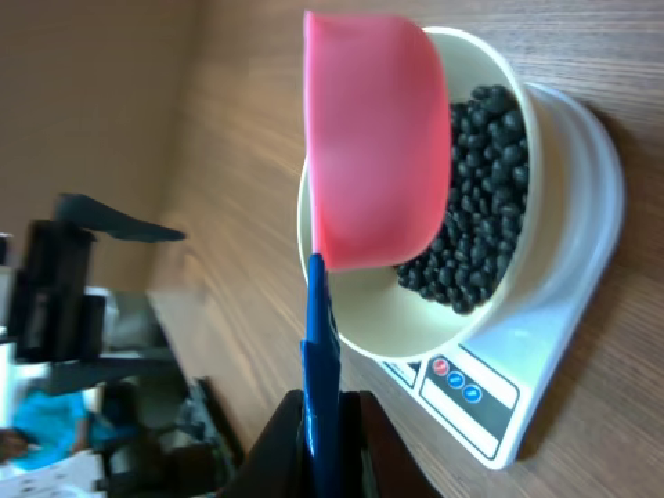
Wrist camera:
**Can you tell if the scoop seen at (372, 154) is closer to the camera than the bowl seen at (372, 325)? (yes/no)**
yes

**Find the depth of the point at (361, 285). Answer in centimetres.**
28.9 centimetres

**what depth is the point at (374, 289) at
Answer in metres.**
0.289 metres

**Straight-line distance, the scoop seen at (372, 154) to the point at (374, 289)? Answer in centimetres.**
16.9 centimetres

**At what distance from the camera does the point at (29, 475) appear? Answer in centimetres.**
46.5 centimetres

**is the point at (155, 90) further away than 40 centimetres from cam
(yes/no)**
yes

